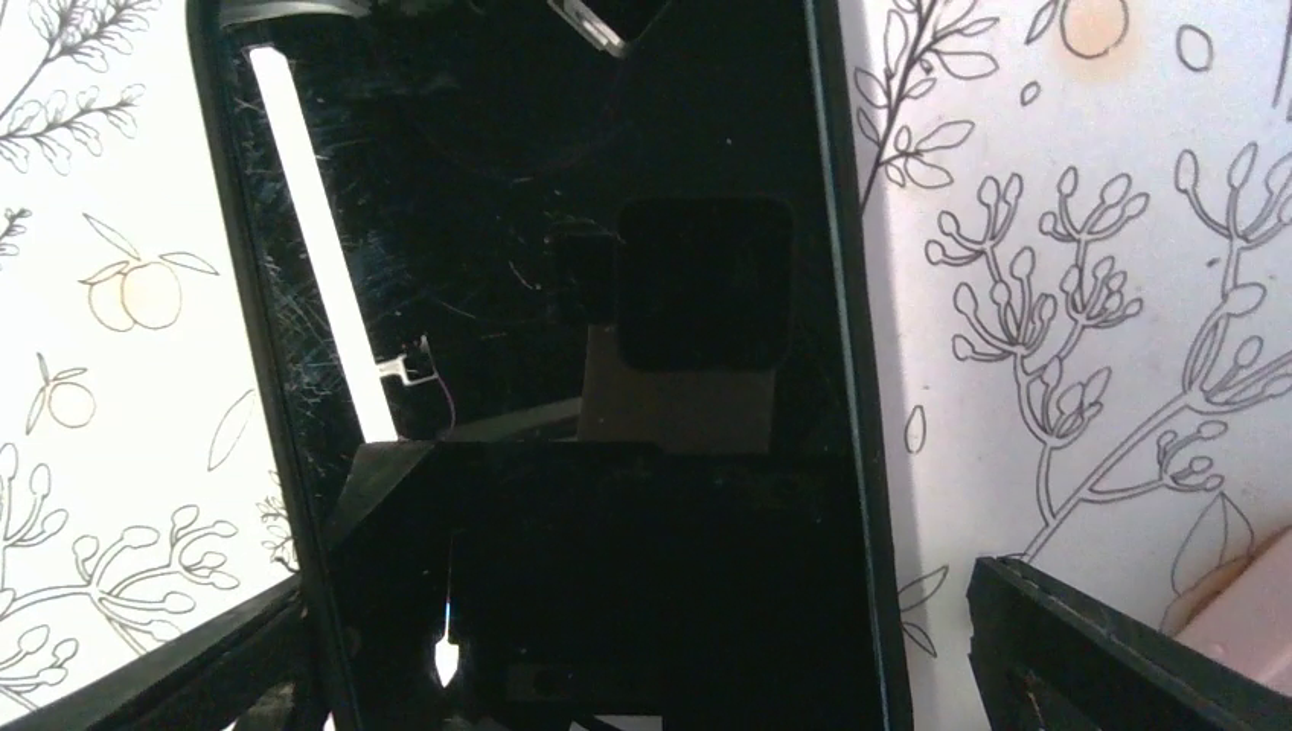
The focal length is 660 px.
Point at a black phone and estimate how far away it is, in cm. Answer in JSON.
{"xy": [544, 220], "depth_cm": 8.8}
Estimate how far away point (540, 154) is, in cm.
8.7
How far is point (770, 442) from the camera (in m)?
0.091
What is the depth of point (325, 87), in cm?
8.6
